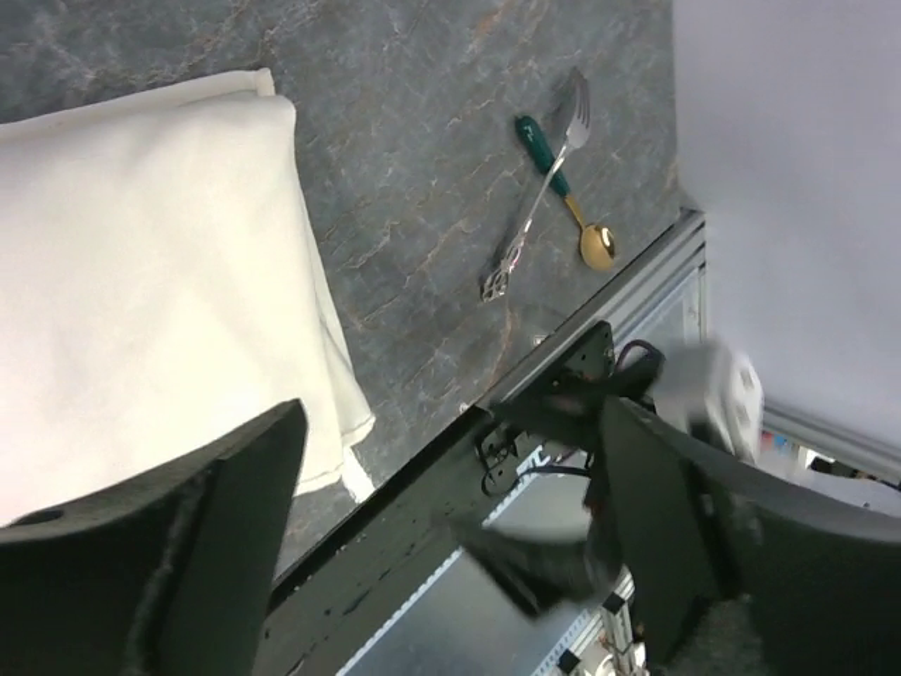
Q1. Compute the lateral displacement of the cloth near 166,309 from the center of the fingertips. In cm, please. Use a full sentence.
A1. Compared with the fingertips, the cloth near 166,309 sits off to the side by 15.1 centimeters left.

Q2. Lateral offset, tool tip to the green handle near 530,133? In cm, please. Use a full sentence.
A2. The side offset from the fingertips to the green handle near 530,133 works out to 5.7 centimeters right.

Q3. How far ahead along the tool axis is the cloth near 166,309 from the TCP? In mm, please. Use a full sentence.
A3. In the gripper's forward direction, the gap from the tips to the cloth near 166,309 measures 115 millimeters.

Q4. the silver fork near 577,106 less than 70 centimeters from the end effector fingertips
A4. Yes.

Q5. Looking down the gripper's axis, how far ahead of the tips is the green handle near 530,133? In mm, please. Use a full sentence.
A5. The axial distance from the jaws to the green handle near 530,133 is 309 millimeters.

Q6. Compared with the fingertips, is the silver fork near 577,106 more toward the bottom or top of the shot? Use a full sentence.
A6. The silver fork near 577,106 is nearer the top of the shot than the fingertips.

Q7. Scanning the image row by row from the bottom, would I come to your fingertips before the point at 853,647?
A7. No.

